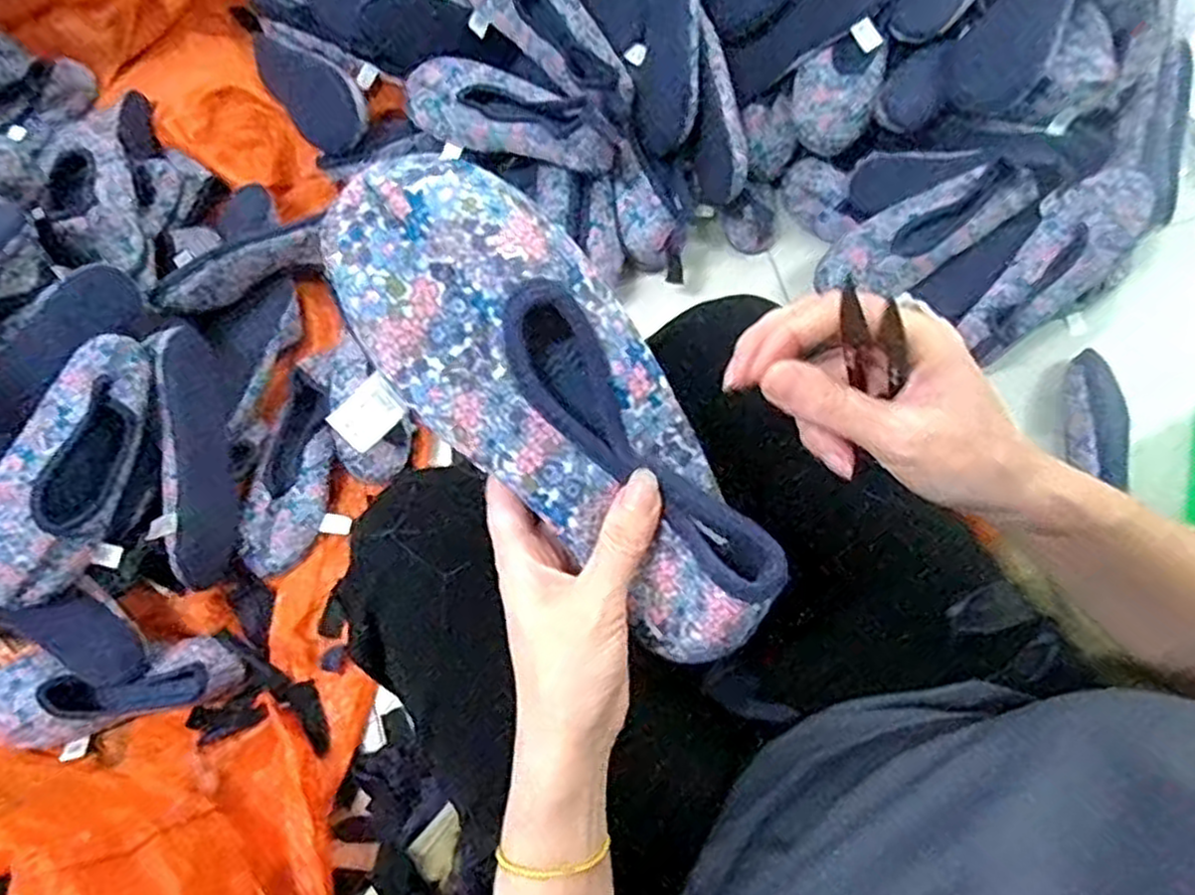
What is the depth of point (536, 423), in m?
0.29
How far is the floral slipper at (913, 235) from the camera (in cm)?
88.0
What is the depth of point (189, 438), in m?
0.77
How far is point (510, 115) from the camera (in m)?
0.86
